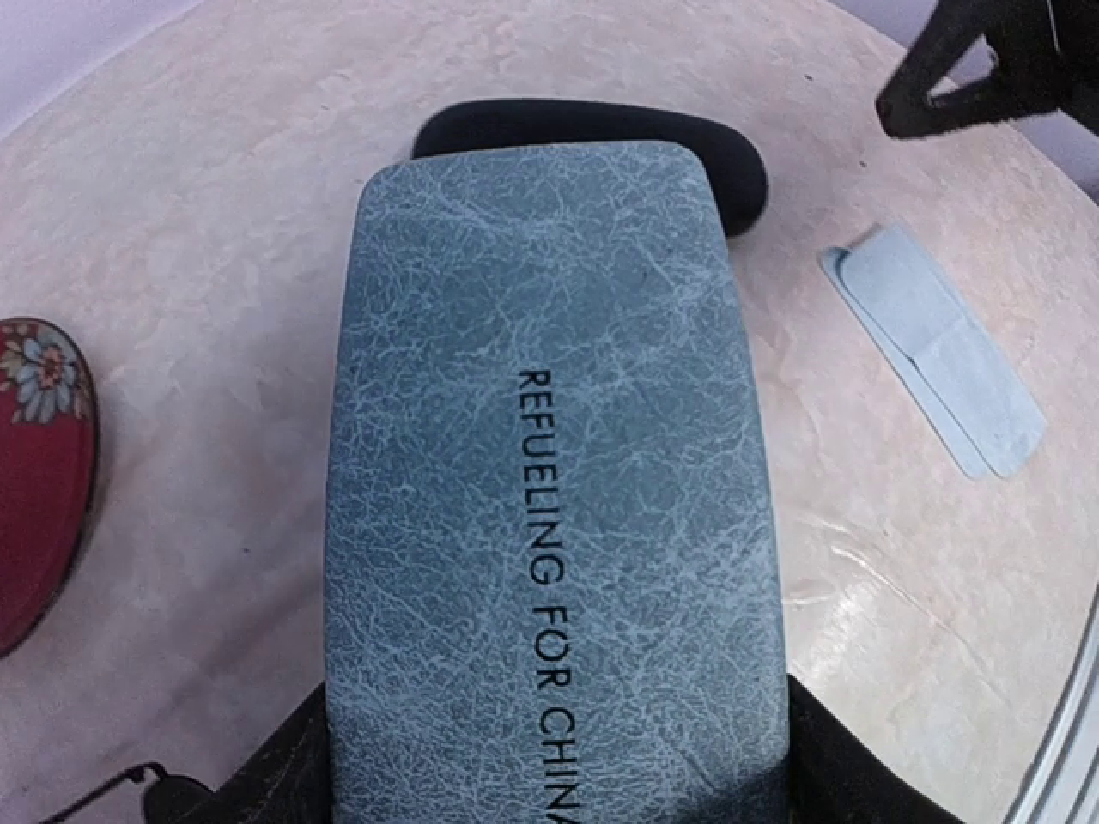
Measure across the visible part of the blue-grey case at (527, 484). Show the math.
Physical size ≈ 6.3 cm
Endpoints: (329, 487), (767, 481)
Size in the image = √((767 - 329)² + (487 - 481)²) = 438 px
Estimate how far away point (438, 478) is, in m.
0.08
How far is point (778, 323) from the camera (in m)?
0.25
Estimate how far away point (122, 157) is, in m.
0.27
